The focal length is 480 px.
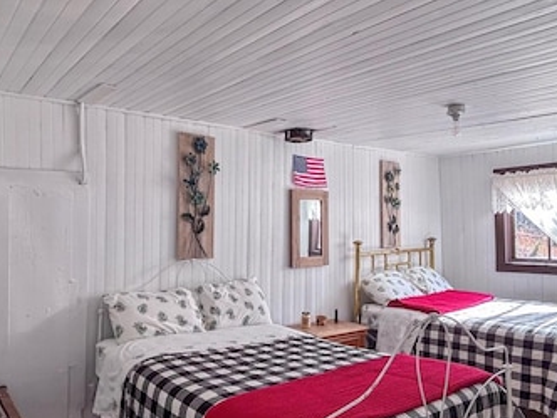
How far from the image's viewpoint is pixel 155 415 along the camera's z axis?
7.51 ft

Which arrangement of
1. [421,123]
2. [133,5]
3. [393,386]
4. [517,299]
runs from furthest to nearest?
[517,299], [421,123], [393,386], [133,5]

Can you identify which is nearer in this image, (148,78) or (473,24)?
(473,24)

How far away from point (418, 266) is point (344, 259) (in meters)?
1.14

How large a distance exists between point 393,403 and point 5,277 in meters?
2.32

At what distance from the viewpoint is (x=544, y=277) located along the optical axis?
508cm

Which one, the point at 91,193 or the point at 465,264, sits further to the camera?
the point at 465,264

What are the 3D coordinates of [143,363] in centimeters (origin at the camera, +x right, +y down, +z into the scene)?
(-76, 87, 262)

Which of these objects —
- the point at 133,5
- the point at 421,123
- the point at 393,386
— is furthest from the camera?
the point at 421,123

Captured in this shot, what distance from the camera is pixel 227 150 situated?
401 centimetres

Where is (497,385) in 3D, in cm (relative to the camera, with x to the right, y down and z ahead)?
(107, 87, 241)

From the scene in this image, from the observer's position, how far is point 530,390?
328 cm

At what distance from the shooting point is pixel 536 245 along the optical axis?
5248 mm

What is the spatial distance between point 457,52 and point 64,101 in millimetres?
2387

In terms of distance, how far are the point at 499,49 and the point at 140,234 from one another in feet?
8.11

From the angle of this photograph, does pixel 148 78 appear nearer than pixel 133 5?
No

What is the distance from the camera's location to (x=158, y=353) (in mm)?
2743

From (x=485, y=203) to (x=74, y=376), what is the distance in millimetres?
4546

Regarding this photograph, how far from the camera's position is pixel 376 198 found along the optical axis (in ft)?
17.0

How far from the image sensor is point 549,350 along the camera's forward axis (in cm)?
328

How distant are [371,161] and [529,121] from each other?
1.54 metres

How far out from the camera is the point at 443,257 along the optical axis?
591cm

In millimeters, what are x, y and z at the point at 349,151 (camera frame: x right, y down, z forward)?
(701, -563, 4995)
